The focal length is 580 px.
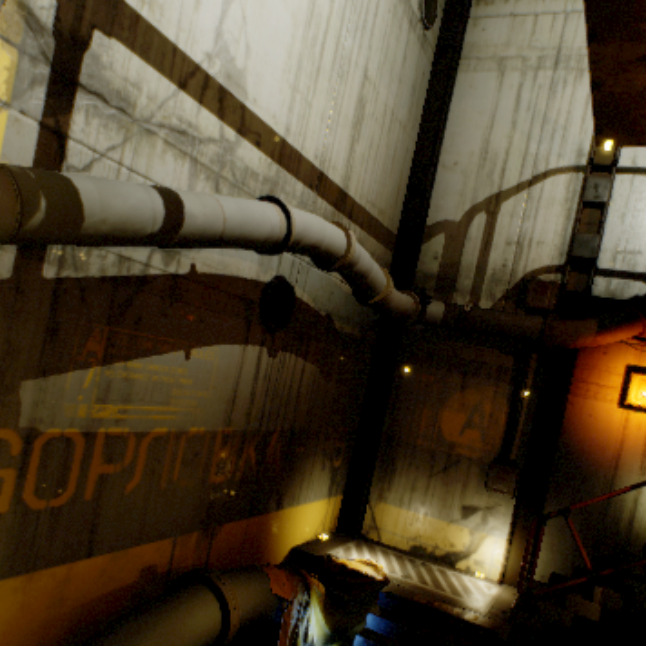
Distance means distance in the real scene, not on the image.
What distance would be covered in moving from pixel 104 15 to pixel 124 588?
5945mm

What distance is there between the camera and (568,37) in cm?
1140

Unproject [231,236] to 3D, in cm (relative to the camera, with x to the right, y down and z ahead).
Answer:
(-85, -78, 570)

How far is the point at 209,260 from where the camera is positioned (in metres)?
7.29

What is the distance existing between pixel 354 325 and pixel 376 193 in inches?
97.0

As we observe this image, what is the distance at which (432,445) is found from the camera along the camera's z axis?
36.9 feet

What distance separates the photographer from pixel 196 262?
7.10 m

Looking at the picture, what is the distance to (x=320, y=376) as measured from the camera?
33.3ft

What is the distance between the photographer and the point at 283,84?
8.14 m

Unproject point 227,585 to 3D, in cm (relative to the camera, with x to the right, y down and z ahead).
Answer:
(-110, 305, 651)

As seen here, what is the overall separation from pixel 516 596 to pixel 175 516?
6.23 metres

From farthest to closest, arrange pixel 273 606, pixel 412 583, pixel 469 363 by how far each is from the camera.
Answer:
1. pixel 469 363
2. pixel 412 583
3. pixel 273 606

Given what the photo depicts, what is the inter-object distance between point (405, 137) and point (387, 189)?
3.97 feet

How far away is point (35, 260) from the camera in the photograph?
534 centimetres

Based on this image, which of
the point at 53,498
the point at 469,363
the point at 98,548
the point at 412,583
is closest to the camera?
the point at 53,498

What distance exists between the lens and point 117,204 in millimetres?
4500

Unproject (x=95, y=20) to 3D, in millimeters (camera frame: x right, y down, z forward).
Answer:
(-1980, -2615, 5613)

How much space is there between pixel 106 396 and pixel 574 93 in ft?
32.7

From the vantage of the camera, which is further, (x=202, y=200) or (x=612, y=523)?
(x=612, y=523)

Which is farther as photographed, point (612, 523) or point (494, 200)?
point (494, 200)

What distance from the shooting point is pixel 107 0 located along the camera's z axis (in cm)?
570

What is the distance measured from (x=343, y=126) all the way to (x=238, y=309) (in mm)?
3707

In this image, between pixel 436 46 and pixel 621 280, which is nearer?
pixel 621 280
